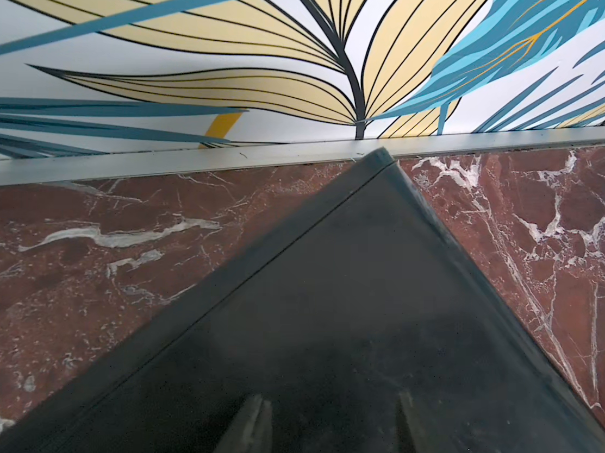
To grasp the back wall rail at <206, 155>, the jaws have to slide left.
The remaining forward travel before the fingers are even with the back wall rail at <206, 155> is 25.0 cm.
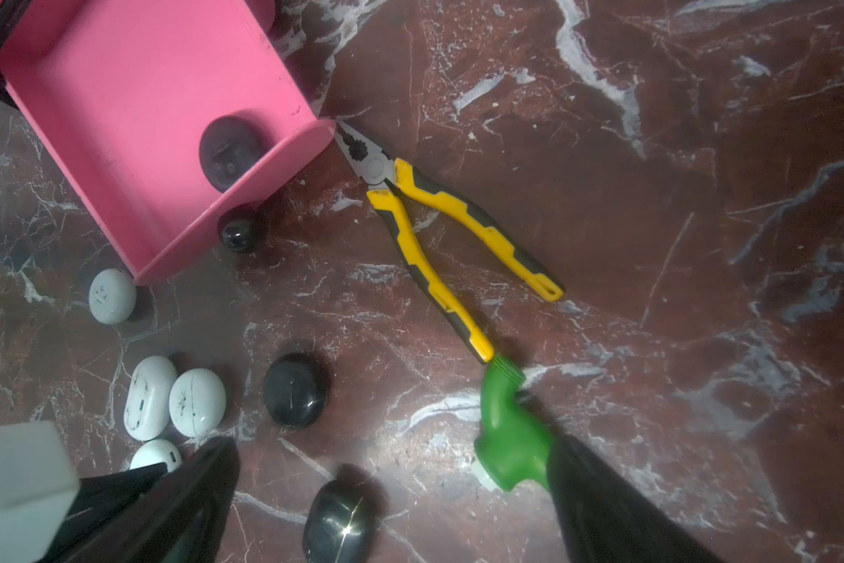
To grasp the black case at <2, 32>, the jaws have to slide left.
The remaining forward travel before the fingers are even with the black case at <2, 32> is 17.5 cm.
